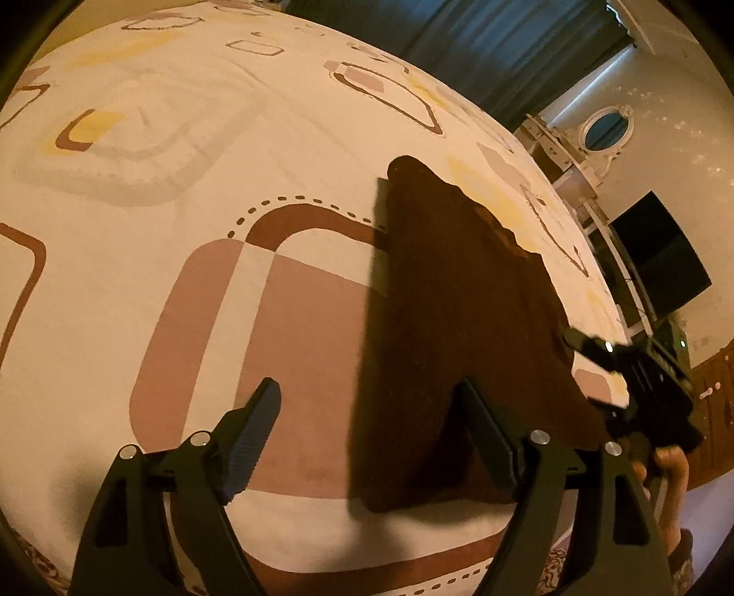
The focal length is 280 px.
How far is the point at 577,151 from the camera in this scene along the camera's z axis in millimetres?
1753

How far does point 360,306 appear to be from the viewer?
0.519ft

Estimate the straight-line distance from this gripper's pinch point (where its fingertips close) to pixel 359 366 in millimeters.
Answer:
11

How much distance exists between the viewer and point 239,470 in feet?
0.220

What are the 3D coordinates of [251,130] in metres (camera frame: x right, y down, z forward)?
(-0.101, -0.152, 0.191)

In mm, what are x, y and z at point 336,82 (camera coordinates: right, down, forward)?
(-54, -364, 345)

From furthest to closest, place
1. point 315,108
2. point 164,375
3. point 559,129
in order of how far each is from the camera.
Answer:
point 559,129 → point 315,108 → point 164,375

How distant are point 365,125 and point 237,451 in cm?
35.0

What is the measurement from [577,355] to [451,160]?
1.122ft

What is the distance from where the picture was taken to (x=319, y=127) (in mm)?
241

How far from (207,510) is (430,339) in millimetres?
123

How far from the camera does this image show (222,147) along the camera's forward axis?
16.6 centimetres

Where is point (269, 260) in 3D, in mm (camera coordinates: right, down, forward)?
(-53, -25, 143)

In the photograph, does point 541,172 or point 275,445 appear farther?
point 541,172

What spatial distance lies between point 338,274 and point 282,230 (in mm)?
43

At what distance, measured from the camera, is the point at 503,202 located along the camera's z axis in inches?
15.90

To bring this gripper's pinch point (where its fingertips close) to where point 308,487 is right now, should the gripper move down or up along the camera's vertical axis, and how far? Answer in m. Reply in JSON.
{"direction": "down", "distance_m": 0.042}

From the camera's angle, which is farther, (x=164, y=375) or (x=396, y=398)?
(x=396, y=398)

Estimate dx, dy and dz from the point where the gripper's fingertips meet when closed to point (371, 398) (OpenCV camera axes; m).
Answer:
(0.002, 0.011, 0.004)

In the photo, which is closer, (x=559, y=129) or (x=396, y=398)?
(x=396, y=398)

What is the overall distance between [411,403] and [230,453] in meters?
0.083

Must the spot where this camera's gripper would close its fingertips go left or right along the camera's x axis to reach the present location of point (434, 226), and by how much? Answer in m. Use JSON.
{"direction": "right", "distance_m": 0.047}

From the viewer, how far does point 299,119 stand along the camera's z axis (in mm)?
233

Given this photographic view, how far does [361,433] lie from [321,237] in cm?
11.6

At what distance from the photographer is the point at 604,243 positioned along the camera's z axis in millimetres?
1422

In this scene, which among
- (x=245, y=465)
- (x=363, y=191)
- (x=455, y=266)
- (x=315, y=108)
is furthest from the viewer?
(x=315, y=108)

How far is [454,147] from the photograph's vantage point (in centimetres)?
42.9
